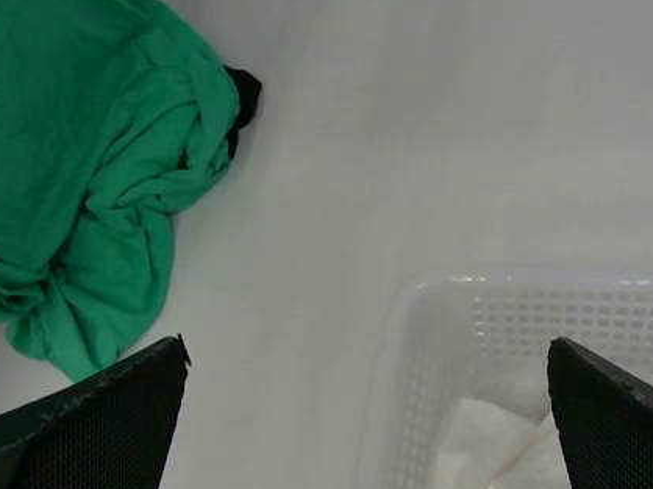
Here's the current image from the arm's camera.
Between point (x=122, y=333) and point (x=236, y=380), how far is it in inches? Reply in plain English.
=> My estimate is 4.9 inches.
Could you estimate how far point (x=14, y=132) is from the camera in inches? Reply in plain English.
=> That's 22.3 inches.
need distance point (x=14, y=132) to point (x=592, y=50)
Give it in inches. Reply in plain English.
=> About 21.3 inches apart.
Distance, point (x=589, y=108) to point (x=374, y=249) in inches? Reply in plain English.
=> I get 9.3 inches.
is point (x=374, y=249) closer than 10 inches to the camera
=> no
What's the distance to point (x=236, y=380) from the camera position in inches? Reply in plain English.
=> About 21.0 inches.
Need the closer of point (x=122, y=333) and point (x=614, y=405) to the camera. Reply in plain English.
=> Point (x=614, y=405), by the look of it.
Estimate depth: point (x=592, y=50). Give it in inches. Reply in plain English.
=> 22.6 inches.
